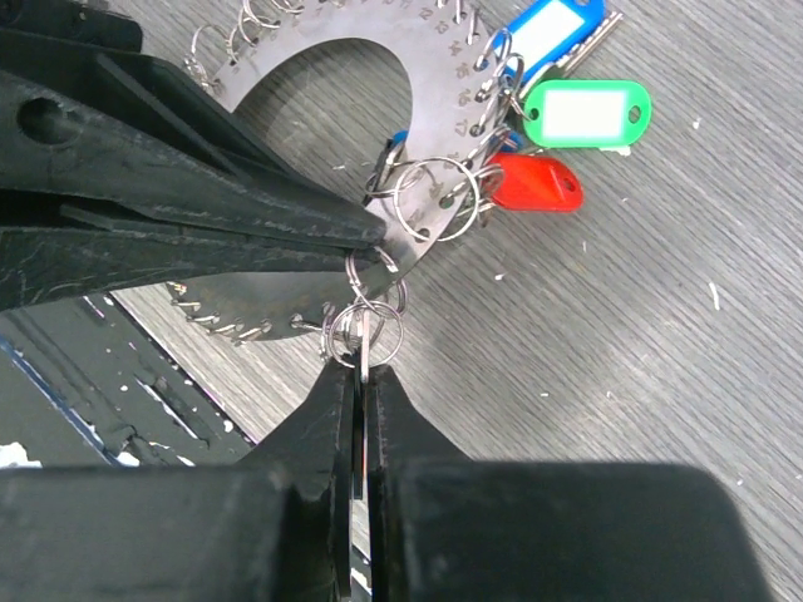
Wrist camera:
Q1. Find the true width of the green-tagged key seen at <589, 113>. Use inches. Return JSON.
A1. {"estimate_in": 0.8}

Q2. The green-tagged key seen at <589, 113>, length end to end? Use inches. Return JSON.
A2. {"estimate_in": 1.7}

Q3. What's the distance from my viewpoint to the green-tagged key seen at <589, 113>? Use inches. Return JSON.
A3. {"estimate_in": 7.1}

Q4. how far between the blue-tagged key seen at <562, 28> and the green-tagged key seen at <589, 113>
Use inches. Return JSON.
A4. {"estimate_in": 1.3}

